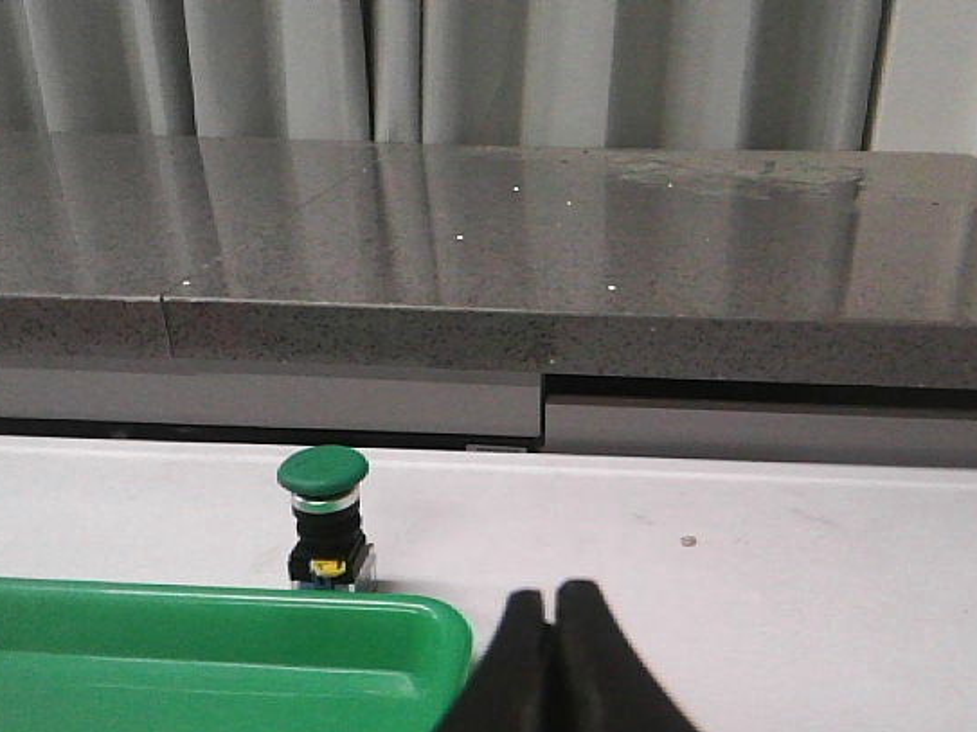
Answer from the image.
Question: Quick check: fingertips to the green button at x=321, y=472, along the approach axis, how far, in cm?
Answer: 25.0 cm

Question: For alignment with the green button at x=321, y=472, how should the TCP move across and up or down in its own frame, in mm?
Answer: 101 mm left / 88 mm down

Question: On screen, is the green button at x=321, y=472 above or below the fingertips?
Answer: above

